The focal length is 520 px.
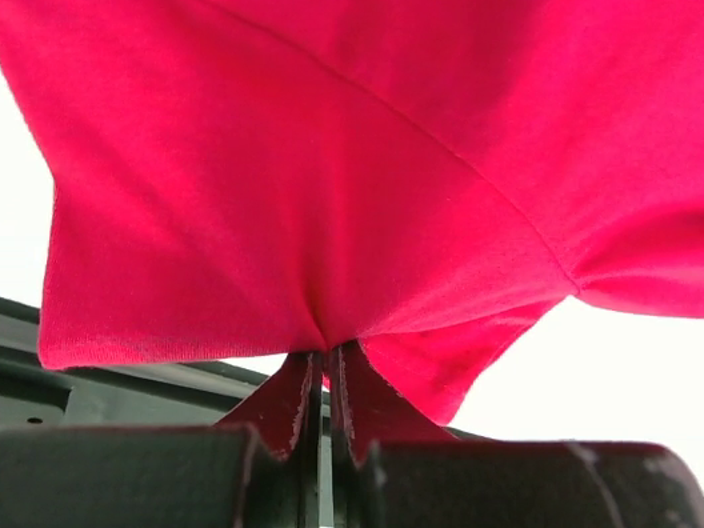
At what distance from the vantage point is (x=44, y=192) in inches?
6.08

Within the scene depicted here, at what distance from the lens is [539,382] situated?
0.974 feet

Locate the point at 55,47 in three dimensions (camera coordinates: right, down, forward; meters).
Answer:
(-0.068, -0.049, 0.116)

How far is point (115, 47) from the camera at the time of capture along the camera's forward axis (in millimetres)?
118

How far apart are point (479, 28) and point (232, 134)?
6.6cm

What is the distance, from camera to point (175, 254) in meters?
0.136

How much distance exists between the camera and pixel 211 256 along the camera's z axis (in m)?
0.137

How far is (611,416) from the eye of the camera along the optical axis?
1.149 feet

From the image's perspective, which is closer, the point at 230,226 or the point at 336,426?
the point at 336,426

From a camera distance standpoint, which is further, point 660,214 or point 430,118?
point 660,214

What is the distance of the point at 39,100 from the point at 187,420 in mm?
181

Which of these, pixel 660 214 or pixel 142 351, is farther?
pixel 660 214

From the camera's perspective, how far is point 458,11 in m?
0.126

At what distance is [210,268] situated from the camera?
137mm

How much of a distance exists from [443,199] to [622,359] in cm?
20.6

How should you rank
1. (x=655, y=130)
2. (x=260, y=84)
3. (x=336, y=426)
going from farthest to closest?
(x=655, y=130)
(x=260, y=84)
(x=336, y=426)

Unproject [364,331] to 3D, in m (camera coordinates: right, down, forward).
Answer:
(0.003, 0.018, 0.137)

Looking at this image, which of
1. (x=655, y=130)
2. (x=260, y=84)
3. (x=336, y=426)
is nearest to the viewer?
(x=336, y=426)

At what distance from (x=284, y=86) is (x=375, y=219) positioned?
0.135 feet

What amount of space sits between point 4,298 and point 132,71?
112 mm

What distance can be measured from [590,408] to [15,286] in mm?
323

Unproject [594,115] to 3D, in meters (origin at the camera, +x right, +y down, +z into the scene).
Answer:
(0.066, -0.041, 0.145)

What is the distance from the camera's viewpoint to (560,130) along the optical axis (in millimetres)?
146
